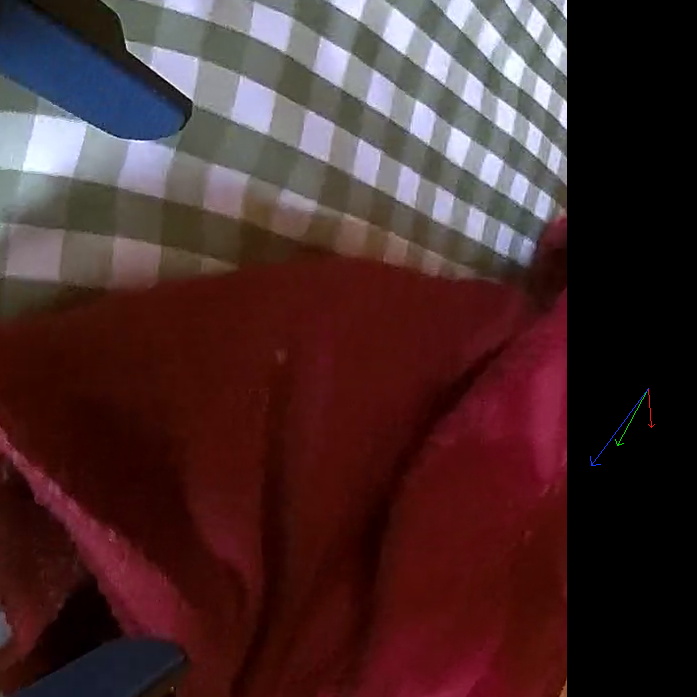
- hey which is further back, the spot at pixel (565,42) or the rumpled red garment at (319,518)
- The spot at pixel (565,42), it's more distant.
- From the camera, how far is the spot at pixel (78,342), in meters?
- Looks like 0.136 m.
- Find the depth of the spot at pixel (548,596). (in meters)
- The camera is 0.372 m from the spot at pixel (548,596).
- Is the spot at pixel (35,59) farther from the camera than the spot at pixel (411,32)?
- No.
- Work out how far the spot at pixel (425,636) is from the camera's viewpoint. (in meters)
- The camera is 0.241 m from the spot at pixel (425,636).
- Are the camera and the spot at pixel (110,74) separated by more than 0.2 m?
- No.
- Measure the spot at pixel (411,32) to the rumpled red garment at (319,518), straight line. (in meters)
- roughly 0.189 m
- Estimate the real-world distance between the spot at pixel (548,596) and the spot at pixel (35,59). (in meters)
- About 0.429 m apart.
